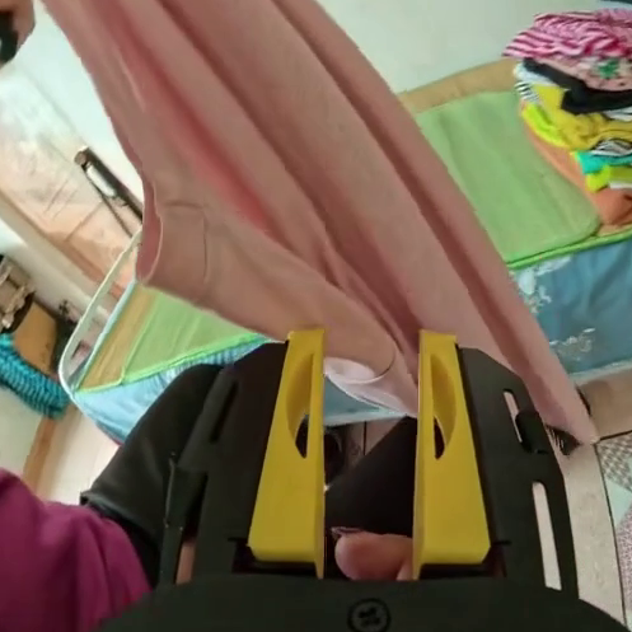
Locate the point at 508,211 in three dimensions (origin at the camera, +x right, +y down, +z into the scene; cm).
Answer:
(41.1, -23.6, 69.0)

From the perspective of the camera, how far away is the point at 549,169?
0.696m

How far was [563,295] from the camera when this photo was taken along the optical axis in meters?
0.618

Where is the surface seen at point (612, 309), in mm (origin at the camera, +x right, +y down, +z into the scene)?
(635, -26, 601)

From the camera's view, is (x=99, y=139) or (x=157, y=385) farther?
(x=99, y=139)

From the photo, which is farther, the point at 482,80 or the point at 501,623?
the point at 482,80

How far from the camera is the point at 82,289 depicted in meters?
3.169

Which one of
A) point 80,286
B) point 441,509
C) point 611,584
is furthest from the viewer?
point 80,286

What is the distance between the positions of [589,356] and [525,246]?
36.8 cm

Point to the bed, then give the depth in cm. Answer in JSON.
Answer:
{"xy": [481, 167], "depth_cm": 82.3}

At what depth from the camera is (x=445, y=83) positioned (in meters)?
1.302

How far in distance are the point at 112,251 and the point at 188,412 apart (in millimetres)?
3084

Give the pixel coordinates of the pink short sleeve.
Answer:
(265, 144)

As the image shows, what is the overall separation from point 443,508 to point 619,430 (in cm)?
127.2

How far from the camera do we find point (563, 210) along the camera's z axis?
609mm

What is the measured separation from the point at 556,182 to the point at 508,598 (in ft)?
2.890

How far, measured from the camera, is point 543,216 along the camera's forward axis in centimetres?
63.1

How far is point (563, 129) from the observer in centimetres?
49.7

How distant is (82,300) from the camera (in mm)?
3220
